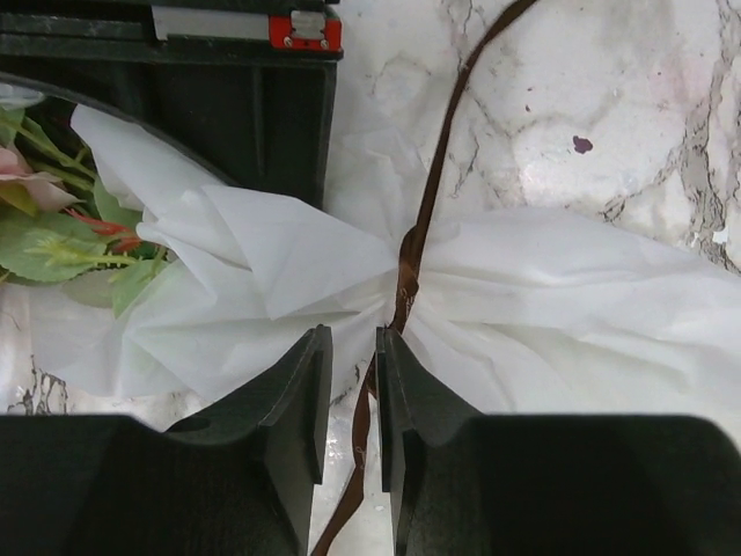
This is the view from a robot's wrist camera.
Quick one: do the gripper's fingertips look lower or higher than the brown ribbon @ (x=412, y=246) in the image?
In the image, the gripper's fingertips appear lower than the brown ribbon @ (x=412, y=246).

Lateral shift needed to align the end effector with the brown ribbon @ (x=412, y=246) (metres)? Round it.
Should be 0.02 m right.

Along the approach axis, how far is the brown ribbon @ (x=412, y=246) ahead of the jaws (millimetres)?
37 mm or so.

